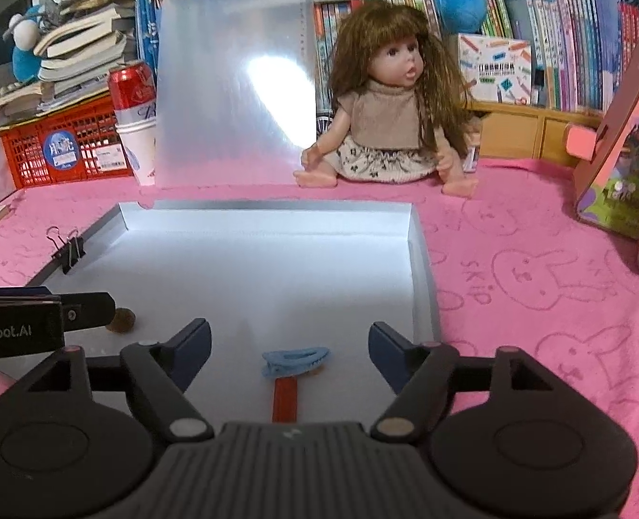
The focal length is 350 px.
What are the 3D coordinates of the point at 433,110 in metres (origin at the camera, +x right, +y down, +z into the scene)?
(0.139, -0.176, 0.386)

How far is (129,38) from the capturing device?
1.340 ft

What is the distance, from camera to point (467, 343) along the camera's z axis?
8.49 inches

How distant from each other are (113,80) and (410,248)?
0.433 m

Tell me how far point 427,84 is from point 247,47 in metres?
0.248

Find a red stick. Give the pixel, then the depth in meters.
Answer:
(284, 399), 0.178 meters

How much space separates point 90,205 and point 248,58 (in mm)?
309

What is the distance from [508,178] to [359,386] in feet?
1.254

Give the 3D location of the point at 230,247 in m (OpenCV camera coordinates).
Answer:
(-0.079, -0.011, 0.310)

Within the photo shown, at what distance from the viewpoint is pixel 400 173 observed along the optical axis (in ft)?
1.377

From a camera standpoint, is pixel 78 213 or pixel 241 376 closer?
pixel 241 376

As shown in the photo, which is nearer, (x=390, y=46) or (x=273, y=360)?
(x=273, y=360)

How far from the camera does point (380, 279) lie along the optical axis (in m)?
0.265

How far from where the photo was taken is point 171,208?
335 mm

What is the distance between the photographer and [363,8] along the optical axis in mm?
336

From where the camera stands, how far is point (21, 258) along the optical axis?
32.1cm

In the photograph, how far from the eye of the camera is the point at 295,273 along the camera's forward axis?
0.277 metres

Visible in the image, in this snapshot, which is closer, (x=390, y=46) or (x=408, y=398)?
(x=408, y=398)
